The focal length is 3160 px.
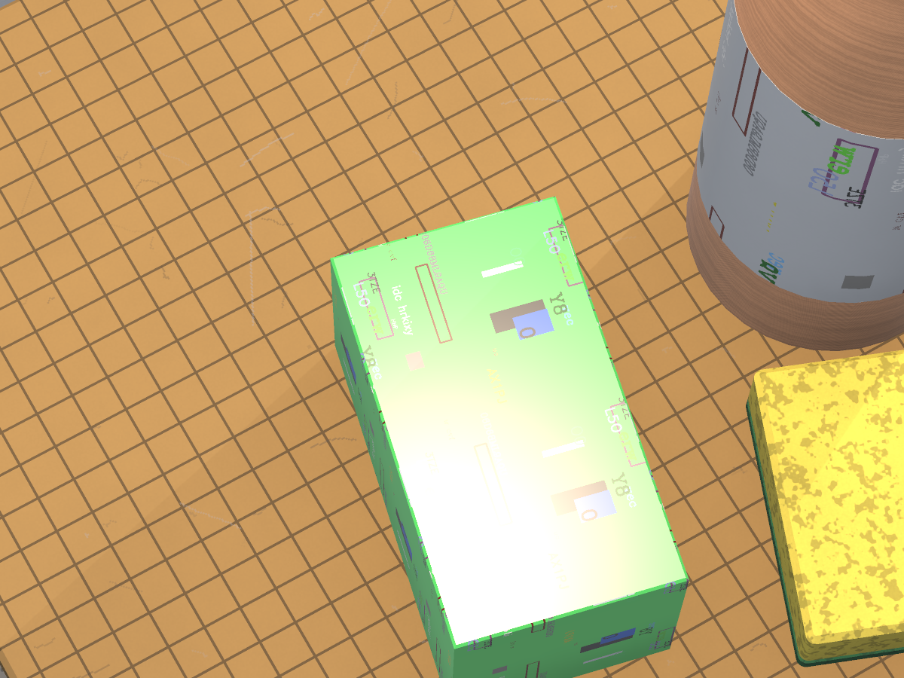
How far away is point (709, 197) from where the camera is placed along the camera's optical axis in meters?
0.948

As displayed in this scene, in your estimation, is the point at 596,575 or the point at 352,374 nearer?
the point at 596,575

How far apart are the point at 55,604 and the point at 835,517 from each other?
0.771 ft

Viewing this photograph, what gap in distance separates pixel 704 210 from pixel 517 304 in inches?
3.17

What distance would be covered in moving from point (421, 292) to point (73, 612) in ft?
0.482

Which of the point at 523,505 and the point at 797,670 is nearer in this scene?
the point at 523,505

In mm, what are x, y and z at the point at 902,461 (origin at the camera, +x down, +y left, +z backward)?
(36, -134, -942)

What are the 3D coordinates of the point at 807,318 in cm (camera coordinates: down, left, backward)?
(-0.6, -10.8, -96.3)

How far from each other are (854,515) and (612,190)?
13.8 cm

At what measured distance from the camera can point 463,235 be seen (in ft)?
3.017

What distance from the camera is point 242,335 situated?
3.228 feet

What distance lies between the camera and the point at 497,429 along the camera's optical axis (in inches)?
35.35

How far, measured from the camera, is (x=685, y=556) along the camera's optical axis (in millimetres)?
960

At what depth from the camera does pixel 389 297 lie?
912 mm

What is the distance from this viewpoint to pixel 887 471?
3.087ft

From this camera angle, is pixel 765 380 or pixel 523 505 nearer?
pixel 523 505

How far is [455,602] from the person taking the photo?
2.884ft
